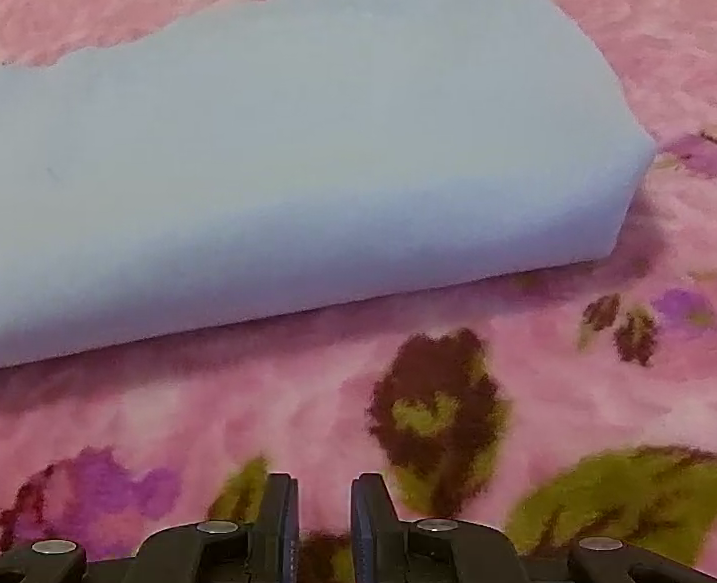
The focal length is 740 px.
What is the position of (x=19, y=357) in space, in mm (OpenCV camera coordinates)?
(-117, 22, 239)

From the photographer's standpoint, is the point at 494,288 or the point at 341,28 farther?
the point at 341,28

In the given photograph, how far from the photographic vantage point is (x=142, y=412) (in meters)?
0.235

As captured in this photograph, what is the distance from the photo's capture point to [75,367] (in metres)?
0.251

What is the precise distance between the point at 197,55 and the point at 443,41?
12.3cm

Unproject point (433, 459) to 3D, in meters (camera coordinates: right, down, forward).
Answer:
(0.022, 0.048, 0.208)

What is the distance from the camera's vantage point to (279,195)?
0.237 metres

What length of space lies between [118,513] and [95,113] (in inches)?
8.05

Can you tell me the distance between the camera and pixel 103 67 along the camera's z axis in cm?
37.0

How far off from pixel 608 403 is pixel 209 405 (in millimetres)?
124

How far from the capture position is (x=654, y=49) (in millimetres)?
334

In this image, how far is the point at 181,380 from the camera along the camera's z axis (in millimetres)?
240

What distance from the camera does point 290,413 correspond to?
22.6cm

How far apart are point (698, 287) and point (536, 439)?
0.080 metres

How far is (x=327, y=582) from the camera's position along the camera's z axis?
18.9 cm

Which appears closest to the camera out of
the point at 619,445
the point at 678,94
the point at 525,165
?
the point at 619,445

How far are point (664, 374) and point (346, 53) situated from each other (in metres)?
0.200

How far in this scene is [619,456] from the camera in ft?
0.646

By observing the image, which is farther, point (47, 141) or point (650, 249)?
point (47, 141)

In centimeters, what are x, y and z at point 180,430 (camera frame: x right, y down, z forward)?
(-5.6, 4.4, 22.8)

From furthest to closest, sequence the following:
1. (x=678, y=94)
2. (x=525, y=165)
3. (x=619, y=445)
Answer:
(x=678, y=94) → (x=525, y=165) → (x=619, y=445)

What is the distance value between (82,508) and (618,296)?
0.185 m

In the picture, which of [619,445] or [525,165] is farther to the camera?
[525,165]
